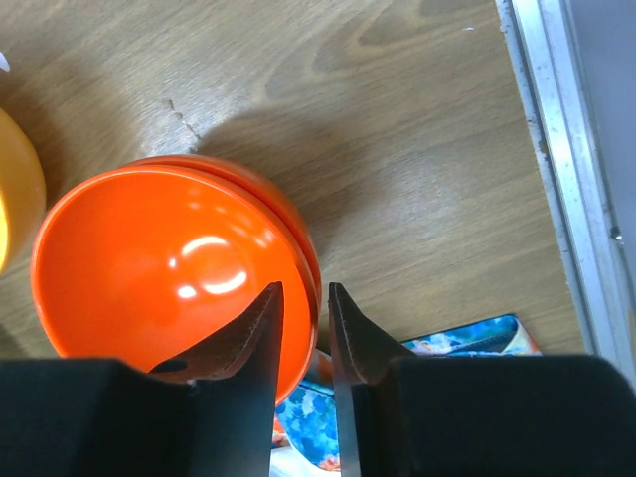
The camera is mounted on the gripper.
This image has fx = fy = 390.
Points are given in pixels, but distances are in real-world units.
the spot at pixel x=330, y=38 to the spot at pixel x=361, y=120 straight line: 3.9 cm
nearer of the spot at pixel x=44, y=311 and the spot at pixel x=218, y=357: The spot at pixel x=218, y=357
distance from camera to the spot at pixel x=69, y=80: 19.4 cm
